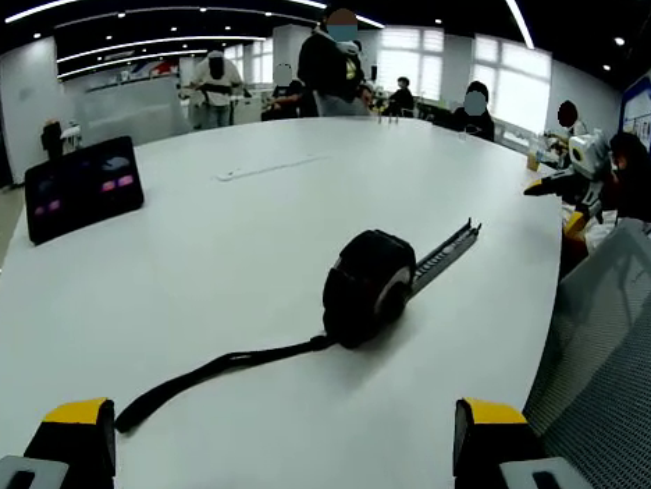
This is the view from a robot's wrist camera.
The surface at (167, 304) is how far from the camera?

26.1 centimetres.

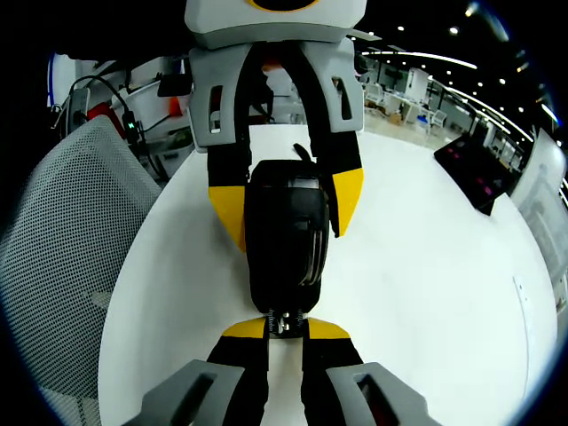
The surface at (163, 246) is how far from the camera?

17.2 centimetres.

